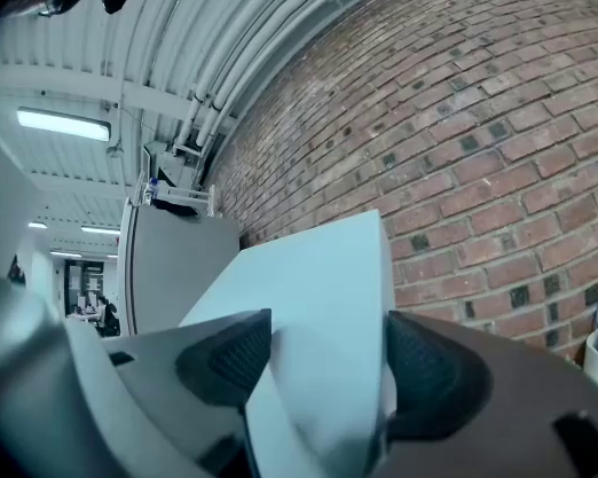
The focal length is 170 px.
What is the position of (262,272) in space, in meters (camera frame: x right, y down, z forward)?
(-0.032, 0.029, 0.152)

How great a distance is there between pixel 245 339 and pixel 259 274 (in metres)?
0.081

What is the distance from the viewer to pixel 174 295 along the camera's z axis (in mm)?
653

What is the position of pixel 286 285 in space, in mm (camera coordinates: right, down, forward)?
(-9, 34, 126)

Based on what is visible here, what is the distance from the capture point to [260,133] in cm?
104.6

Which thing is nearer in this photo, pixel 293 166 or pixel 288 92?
pixel 293 166

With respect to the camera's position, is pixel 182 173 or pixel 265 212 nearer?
pixel 265 212

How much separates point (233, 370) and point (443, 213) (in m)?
0.439

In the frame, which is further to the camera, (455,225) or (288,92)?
(288,92)

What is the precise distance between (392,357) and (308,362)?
43 mm

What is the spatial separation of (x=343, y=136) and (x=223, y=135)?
188.8cm

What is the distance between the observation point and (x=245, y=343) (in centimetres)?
7.2

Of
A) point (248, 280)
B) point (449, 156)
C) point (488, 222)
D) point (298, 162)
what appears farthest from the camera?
point (298, 162)

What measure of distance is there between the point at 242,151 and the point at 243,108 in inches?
26.16

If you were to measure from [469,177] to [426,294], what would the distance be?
288 millimetres

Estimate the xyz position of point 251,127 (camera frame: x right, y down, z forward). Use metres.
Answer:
(-0.391, -0.845, 1.190)

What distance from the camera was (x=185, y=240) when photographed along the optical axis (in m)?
0.748

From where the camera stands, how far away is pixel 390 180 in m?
0.407

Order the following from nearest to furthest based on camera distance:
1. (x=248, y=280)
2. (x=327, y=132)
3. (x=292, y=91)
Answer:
1. (x=248, y=280)
2. (x=327, y=132)
3. (x=292, y=91)

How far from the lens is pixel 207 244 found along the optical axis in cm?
81.7

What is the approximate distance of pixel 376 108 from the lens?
43.1 centimetres

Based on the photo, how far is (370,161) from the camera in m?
0.450

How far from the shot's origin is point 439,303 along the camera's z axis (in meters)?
0.303
